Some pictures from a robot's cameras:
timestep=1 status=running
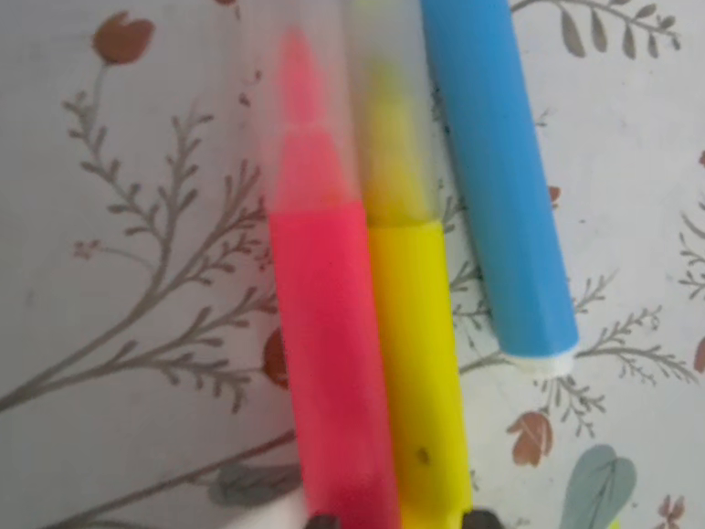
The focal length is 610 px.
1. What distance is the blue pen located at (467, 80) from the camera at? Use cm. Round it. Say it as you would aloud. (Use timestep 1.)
Ten centimetres.
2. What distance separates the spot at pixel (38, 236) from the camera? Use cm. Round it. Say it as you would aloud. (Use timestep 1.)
Nine centimetres.
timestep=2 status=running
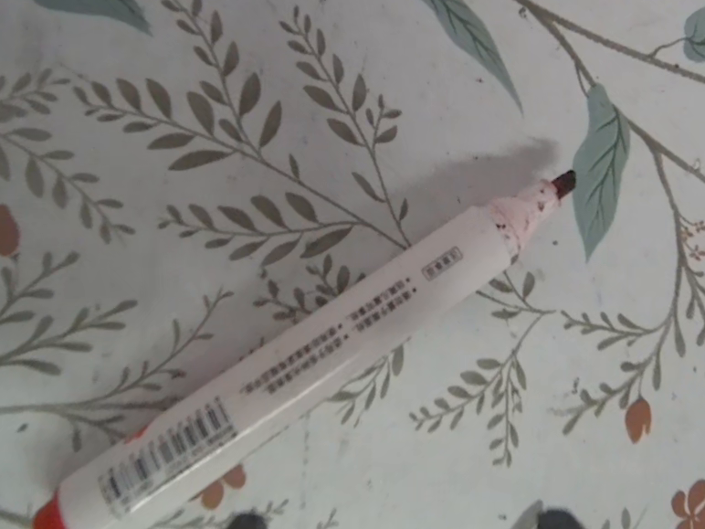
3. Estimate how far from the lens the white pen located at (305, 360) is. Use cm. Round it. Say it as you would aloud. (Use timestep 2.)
Thirteen centimetres.
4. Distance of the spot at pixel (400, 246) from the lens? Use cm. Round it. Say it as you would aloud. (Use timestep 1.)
Ten centimetres.
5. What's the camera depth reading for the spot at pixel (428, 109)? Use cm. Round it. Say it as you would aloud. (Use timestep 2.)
Fourteen centimetres.
